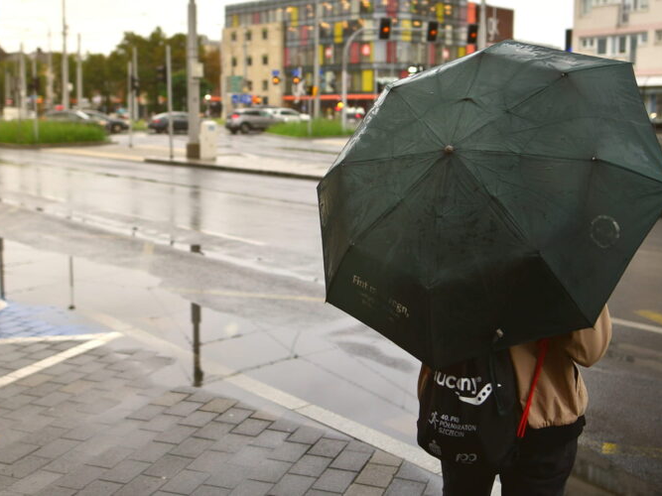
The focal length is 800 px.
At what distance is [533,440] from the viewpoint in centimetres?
240

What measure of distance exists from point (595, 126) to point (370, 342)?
4.44m

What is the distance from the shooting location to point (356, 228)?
2452 mm

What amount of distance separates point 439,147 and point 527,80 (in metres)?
0.35

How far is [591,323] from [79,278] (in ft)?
24.9

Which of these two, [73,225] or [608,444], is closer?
[608,444]

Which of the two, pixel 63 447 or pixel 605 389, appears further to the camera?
pixel 605 389

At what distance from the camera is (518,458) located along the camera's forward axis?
2.40 metres

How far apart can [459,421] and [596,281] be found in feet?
1.81

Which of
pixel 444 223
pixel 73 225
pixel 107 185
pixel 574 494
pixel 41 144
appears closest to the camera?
pixel 444 223

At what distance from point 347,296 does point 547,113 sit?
2.66ft

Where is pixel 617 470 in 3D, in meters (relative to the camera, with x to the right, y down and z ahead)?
(1.53, 1.19, 4.22)

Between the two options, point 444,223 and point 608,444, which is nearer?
point 444,223

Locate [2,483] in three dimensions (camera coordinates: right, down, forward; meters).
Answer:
(-1.61, 1.15, 3.98)

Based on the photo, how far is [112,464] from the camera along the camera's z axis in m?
4.18

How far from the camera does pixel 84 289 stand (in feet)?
27.5

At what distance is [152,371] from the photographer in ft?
18.7

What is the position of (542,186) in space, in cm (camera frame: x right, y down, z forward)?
(58, -17, 217)

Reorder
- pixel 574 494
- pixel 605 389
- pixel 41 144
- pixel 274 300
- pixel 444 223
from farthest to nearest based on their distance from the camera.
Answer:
pixel 41 144 → pixel 274 300 → pixel 605 389 → pixel 574 494 → pixel 444 223

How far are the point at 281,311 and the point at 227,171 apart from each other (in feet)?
57.0

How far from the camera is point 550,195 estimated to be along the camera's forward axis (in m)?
2.17

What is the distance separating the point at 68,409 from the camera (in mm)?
4956

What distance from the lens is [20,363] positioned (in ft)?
19.2
